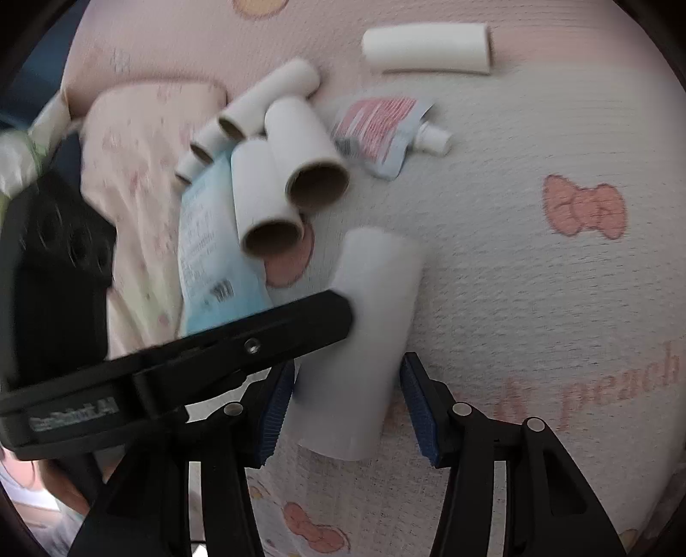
Q: Relative to pixel (533, 273), how far back does pixel (190, 318) sit?
A: 9.4 cm
Q: Camera-to-pixel (389, 248) range?
A: 10.5 cm
Q: How far off is pixel (321, 315) from whoever took this picture?
A: 8.8 cm
